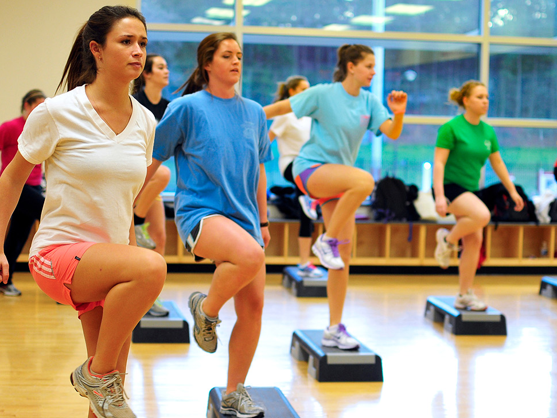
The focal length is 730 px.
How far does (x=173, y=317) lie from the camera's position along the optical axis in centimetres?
448

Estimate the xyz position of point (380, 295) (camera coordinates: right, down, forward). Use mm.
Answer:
(871, 742, 6241)

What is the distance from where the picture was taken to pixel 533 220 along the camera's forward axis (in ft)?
24.3

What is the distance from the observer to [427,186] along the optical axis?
7.98 meters

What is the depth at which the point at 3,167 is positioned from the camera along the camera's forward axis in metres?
5.73

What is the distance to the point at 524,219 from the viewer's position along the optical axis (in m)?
7.37

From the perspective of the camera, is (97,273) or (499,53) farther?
(499,53)

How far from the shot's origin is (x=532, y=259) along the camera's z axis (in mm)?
7502

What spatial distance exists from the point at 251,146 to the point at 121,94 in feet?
2.86

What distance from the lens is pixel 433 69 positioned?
802 cm

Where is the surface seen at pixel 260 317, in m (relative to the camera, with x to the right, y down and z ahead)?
(-0.07, 0.41, 2.77)

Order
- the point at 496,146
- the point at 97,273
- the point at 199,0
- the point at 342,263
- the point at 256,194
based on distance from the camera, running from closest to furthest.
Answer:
the point at 97,273 → the point at 256,194 → the point at 342,263 → the point at 496,146 → the point at 199,0

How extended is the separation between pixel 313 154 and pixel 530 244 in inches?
188

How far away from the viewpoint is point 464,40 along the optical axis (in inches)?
313

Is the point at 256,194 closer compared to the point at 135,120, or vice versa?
the point at 135,120

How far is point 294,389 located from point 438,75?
5.37 meters

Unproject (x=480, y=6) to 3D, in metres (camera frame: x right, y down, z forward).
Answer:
(2.20, -2.20, 8.04)

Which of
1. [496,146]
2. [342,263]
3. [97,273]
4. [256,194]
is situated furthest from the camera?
[496,146]

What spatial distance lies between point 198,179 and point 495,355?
238 centimetres

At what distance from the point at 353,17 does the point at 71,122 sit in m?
6.33

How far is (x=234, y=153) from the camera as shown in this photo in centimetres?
274

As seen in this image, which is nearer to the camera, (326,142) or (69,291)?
(69,291)

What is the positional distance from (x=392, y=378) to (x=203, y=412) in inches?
43.1
